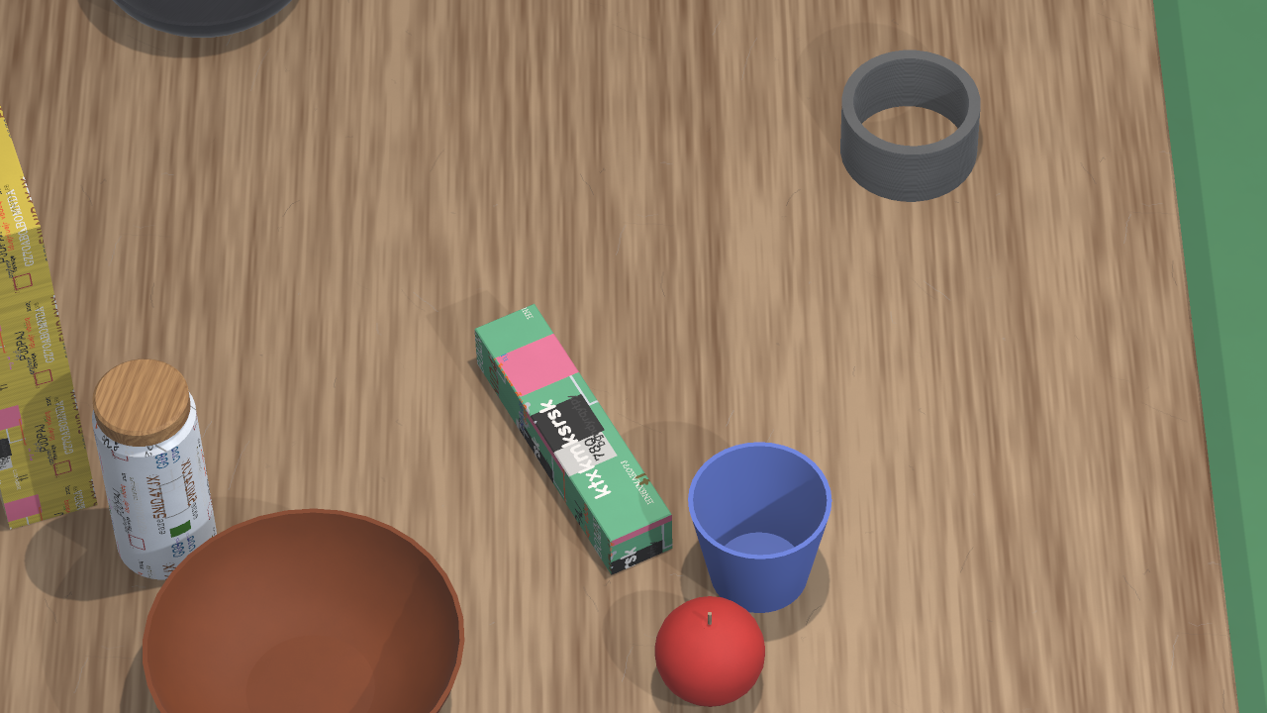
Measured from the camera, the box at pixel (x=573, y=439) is 2.59 metres away.
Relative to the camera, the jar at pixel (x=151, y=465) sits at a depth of 2.48 metres.
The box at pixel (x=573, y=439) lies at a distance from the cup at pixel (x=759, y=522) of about 0.13 metres.
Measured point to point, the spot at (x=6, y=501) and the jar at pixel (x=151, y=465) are 0.15 metres apart.
